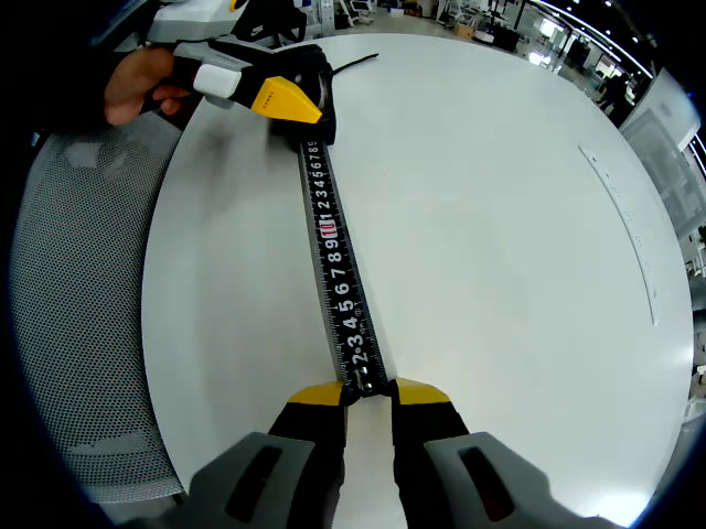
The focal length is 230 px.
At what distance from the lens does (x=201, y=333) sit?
0.135 metres

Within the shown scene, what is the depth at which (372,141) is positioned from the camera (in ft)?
0.615

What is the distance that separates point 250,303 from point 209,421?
9.7cm

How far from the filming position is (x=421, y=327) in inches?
5.42

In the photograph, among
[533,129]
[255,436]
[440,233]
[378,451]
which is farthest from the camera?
[533,129]

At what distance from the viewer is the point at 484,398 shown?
12.2 cm

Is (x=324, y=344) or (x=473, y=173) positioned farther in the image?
(x=473, y=173)

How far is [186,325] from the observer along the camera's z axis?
136mm

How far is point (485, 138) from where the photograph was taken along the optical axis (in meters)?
0.196

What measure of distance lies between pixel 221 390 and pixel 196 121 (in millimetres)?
342

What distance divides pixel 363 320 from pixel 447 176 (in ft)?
0.448

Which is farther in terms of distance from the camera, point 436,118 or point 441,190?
point 436,118

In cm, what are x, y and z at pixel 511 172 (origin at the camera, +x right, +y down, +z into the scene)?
(14.8, -9.7, 18.1)

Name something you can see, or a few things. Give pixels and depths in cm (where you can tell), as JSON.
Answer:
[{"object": "blade", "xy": [337, 266], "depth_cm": 13.2}, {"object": "mesh chair", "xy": [77, 332]}, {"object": "case", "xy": [300, 68]}]

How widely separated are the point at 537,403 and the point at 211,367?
23.9 centimetres

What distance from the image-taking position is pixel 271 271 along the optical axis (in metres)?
0.149

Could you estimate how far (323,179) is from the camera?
15.6cm

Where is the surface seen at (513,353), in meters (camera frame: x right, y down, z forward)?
(0.106, 0.058, 0.130)
